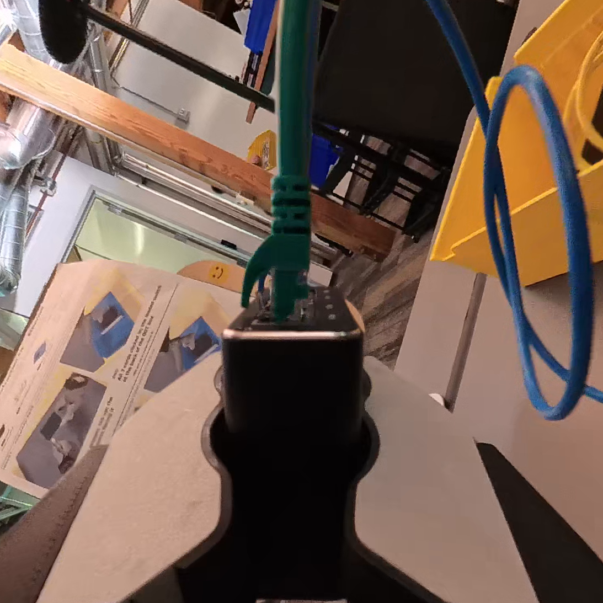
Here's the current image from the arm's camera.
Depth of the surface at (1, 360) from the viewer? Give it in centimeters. 491.7 cm
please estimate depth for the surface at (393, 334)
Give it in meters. 2.627 m
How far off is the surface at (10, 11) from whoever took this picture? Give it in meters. 2.785 m
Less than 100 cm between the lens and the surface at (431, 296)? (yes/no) Yes
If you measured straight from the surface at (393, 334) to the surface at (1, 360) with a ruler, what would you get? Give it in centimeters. 455.5 cm
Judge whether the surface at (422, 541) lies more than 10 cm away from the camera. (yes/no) No
